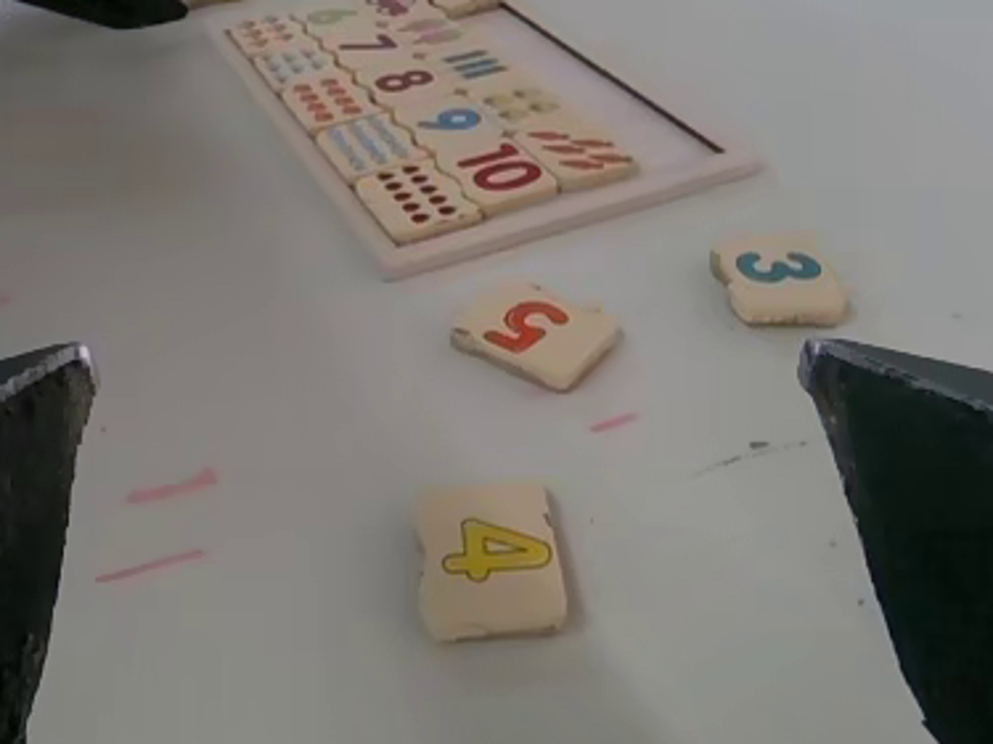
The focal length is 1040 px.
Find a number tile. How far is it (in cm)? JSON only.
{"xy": [777, 276], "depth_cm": 26.2}
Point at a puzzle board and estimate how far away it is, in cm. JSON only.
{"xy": [488, 144], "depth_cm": 33.1}
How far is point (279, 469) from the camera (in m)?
0.229
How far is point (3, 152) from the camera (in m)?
0.367
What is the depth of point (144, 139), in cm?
36.5
